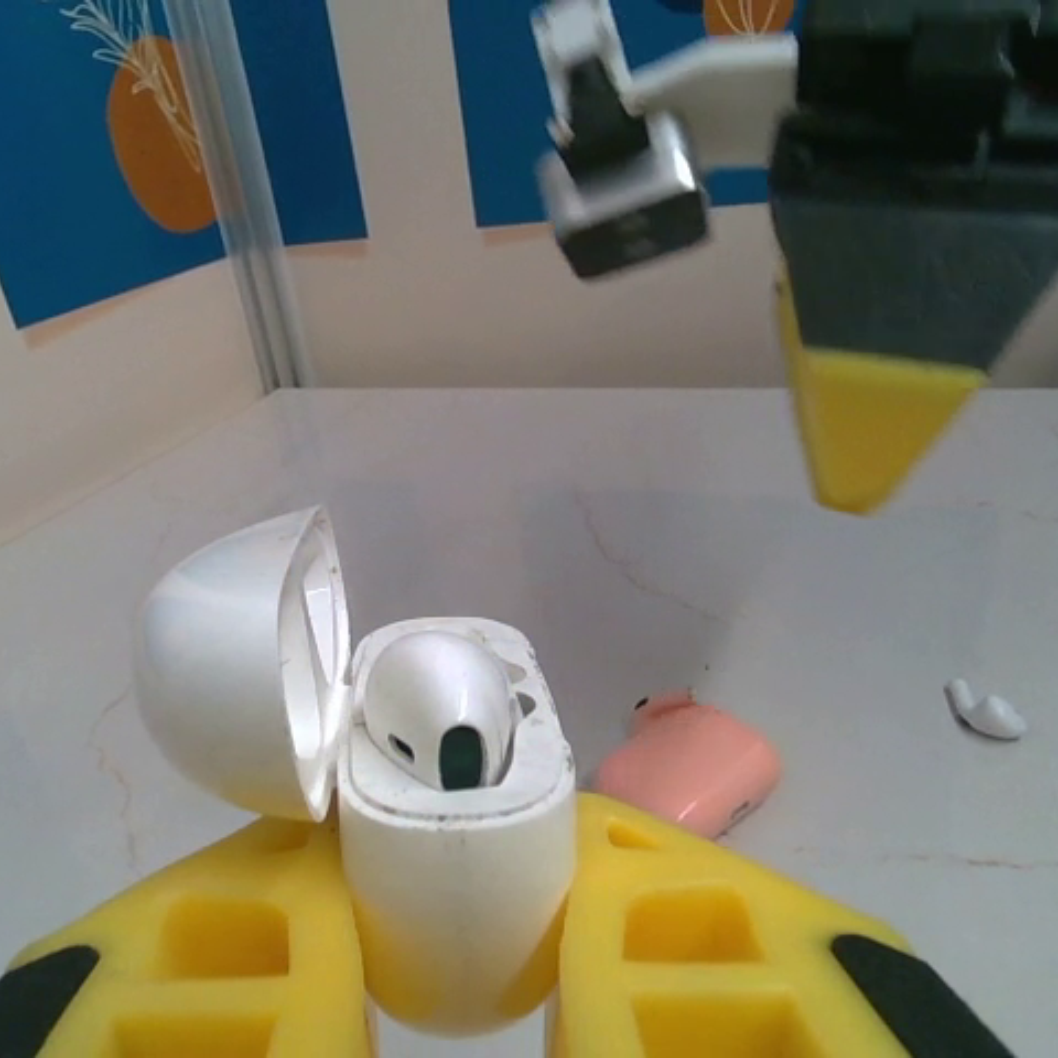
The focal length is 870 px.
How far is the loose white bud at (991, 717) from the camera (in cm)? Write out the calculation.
Physical span ≈ 3.0 cm
Edge pixels: (944, 692), (1022, 733)
Span in the image = √((1022 - 944)² + (733 - 692)²) = 88 px
Distance from the camera = focal length × physical span / span in the image = 870 × 3.0 / 88 = 29.7 cm
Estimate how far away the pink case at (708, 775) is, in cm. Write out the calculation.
Physical span ≈ 4.9 cm
Edge pixels: (628, 733), (760, 803)
Span in the image = √((760 - 628)² + (803 - 733)²) = 149 px
Distance from the camera = focal length × physical span / span in the image = 870 × 4.9 / 149 = 28.6 cm
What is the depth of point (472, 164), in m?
0.73
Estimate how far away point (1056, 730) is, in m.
0.30
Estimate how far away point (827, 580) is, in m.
0.41
